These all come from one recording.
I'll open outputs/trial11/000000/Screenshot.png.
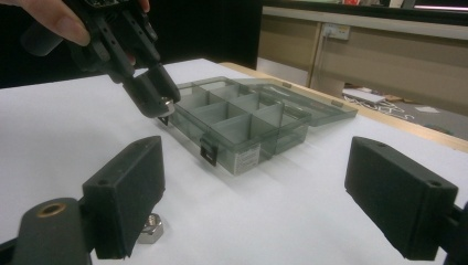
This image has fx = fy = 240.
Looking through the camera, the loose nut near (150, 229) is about 7.4 inches away.
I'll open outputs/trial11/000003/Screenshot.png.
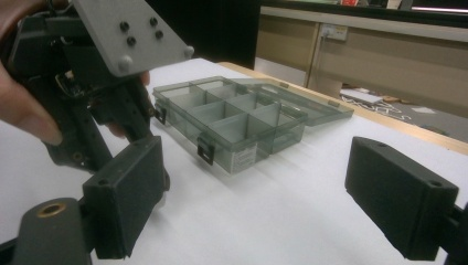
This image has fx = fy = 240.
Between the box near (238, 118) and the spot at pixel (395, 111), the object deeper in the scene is the spot at pixel (395, 111).
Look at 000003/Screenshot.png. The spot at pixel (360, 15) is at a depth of 55.2 inches.
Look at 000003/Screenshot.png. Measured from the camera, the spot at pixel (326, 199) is 9.4 inches away.
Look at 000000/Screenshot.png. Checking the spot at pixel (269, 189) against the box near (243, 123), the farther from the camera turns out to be the box near (243, 123).
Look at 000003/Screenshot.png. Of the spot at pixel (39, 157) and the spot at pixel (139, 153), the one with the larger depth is the spot at pixel (39, 157).
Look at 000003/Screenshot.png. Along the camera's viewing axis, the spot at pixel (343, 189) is 10.0 inches out.
